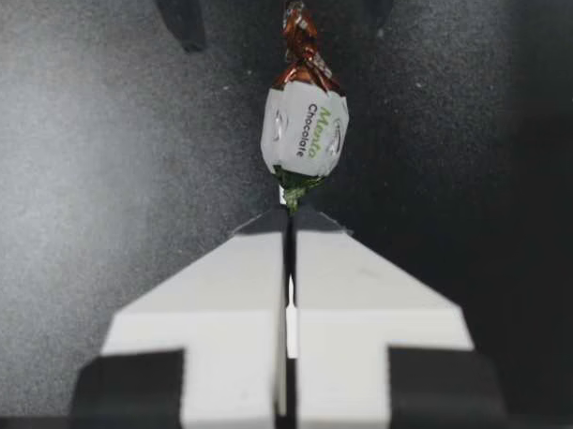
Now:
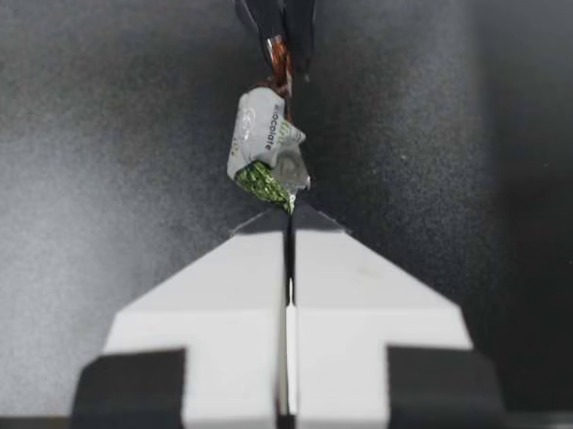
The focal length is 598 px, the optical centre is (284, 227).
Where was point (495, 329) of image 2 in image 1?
[501, 277]
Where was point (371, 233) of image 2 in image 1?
[378, 171]
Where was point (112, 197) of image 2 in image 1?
[99, 123]
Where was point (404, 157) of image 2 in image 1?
[419, 85]
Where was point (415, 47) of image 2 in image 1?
out of view
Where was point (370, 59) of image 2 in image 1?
out of view
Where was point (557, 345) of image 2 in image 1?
[562, 295]
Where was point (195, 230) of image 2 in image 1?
[190, 163]
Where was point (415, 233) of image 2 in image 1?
[426, 173]
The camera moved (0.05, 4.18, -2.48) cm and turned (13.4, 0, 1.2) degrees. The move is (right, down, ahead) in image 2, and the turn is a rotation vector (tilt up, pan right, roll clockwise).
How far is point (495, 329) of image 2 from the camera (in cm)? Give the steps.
In image 1: (501, 277)
Lens distortion: small
With the camera's turn undone = (501, 277) rotated by (-13.4, 0, -1.2) degrees = (514, 418)
Shift in y = 418 − 329 = 89 px
Pixels from centre = 418 − 227 = 191 px
Depth = (focal length × move down − pixels from centre × move ahead) / shift = (598 × 4.18 − 191 × (-2.48)) / 89 = (2499.64 − (-473.68)) / 89 = 2973.32 / 89 = 33.4 cm
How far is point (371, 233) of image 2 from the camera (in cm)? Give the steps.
In image 1: (378, 171)
Lens distortion: small
With the camera's turn undone = (378, 171) rotated by (-13.4, 0, -1.2) degrees = (379, 310)
Shift in y = 310 − 233 = 77 px
Pixels from centre = 310 − 227 = 83 px
Depth = (focal length × move down − pixels from centre × move ahead) / shift = (598 × 4.18 − 83 × (-2.48)) / 77 = (2499.64 − (-205.84)) / 77 = 2705.48 / 77 = 35.1 cm
